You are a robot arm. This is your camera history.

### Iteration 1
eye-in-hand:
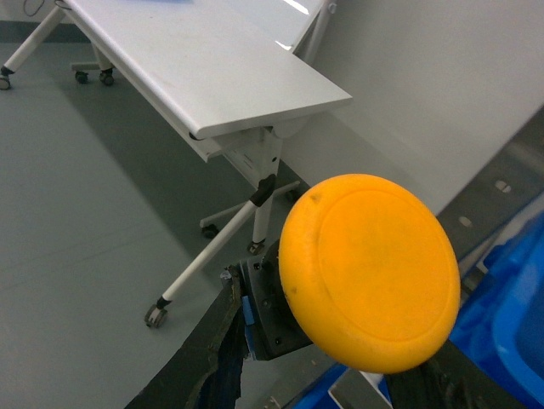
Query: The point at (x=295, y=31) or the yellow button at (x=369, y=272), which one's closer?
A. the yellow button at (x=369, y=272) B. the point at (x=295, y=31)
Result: A. the yellow button at (x=369, y=272)
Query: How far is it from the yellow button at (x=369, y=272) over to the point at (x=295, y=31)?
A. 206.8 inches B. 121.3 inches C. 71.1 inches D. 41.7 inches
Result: D. 41.7 inches
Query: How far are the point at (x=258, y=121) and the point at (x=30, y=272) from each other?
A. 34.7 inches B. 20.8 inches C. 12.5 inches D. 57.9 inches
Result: A. 34.7 inches
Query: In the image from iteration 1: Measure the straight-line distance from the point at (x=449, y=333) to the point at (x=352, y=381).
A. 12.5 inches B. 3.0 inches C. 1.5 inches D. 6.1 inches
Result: A. 12.5 inches
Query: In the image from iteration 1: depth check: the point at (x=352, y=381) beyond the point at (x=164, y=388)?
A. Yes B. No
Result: A. Yes

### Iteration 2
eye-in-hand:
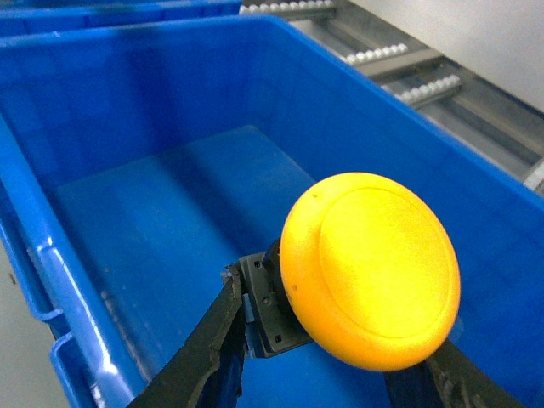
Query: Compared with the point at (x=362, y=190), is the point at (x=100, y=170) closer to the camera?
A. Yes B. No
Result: B. No
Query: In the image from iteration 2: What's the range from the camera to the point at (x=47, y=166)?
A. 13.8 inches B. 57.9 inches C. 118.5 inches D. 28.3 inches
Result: A. 13.8 inches
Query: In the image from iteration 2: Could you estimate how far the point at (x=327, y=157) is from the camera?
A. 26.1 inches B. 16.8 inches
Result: B. 16.8 inches
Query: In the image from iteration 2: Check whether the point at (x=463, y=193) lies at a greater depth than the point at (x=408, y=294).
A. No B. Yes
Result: B. Yes
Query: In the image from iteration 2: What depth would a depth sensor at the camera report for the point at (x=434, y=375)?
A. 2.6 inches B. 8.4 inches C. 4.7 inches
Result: A. 2.6 inches
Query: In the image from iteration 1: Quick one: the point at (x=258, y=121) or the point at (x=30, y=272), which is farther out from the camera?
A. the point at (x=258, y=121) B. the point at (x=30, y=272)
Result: B. the point at (x=30, y=272)
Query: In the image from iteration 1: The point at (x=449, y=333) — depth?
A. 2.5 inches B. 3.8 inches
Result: A. 2.5 inches
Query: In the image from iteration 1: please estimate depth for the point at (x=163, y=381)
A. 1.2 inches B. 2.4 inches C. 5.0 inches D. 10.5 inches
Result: B. 2.4 inches
